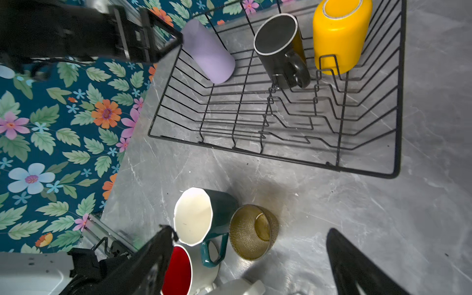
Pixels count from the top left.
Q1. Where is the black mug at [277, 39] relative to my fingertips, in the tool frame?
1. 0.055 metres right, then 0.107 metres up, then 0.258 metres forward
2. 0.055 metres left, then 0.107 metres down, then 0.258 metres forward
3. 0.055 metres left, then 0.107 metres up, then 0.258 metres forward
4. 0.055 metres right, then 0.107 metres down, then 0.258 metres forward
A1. 1

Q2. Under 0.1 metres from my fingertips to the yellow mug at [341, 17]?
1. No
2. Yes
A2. 1

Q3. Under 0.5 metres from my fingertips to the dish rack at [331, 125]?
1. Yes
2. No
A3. 1

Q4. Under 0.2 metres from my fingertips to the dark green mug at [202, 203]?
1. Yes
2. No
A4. 2

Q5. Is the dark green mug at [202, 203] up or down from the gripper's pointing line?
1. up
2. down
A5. 2

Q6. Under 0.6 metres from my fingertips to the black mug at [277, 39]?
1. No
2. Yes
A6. 2

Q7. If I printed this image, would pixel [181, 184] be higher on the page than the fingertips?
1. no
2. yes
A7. 2

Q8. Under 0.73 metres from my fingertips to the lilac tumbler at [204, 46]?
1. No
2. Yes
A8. 2

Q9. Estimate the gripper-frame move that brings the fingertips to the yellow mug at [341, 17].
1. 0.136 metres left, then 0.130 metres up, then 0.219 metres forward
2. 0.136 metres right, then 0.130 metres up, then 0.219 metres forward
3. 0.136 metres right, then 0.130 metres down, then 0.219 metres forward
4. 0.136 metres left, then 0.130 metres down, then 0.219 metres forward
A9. 2

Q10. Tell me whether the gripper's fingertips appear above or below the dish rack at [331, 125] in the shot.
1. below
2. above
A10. 1

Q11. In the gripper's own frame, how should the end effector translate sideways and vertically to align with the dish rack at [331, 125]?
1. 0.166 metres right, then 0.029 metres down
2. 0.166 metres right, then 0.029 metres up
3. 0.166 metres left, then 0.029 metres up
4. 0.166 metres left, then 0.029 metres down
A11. 1

